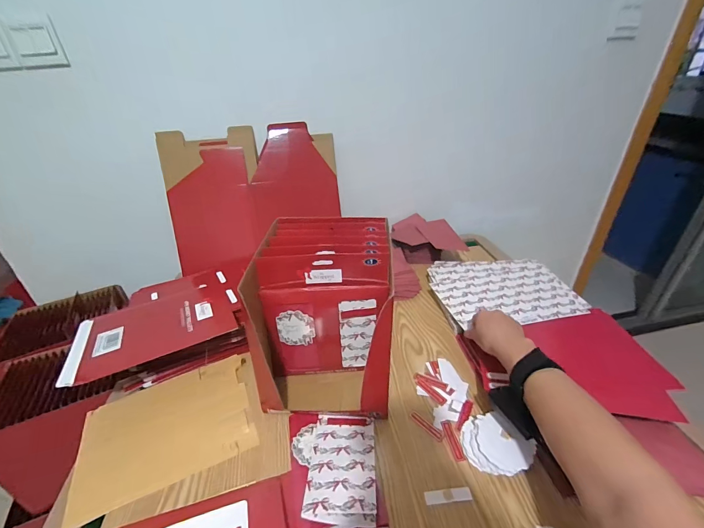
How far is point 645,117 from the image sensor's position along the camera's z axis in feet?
3.067

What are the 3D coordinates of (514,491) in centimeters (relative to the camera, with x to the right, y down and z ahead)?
(20.5, 28.8, 41.2)

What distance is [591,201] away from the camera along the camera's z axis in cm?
108.1

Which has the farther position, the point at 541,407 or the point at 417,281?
the point at 417,281

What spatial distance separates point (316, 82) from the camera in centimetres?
131.2

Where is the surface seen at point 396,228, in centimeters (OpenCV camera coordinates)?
(13.0, -10.6, 96.7)

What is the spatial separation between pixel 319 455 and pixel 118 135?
96.4 centimetres

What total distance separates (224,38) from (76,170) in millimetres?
665

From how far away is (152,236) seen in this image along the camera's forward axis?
3.315 feet

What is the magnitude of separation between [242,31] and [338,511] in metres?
1.411

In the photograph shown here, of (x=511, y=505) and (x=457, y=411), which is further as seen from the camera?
(x=457, y=411)

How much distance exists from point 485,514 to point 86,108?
3.774 feet

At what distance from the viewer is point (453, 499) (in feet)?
1.338

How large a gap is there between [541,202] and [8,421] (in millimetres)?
1493

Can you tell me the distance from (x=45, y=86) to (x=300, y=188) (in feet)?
1.951

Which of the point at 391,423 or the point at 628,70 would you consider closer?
the point at 391,423

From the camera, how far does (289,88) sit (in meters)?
1.274

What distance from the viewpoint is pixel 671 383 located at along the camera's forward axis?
1.603 ft

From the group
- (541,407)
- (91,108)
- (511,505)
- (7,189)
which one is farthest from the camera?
(91,108)

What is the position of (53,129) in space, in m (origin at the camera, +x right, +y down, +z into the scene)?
(-0.704, -0.316, 0.769)

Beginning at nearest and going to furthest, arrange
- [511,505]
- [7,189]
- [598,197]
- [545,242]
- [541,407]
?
[541,407]
[511,505]
[7,189]
[598,197]
[545,242]

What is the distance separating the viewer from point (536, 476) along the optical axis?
42.2 centimetres

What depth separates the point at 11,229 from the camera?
758mm
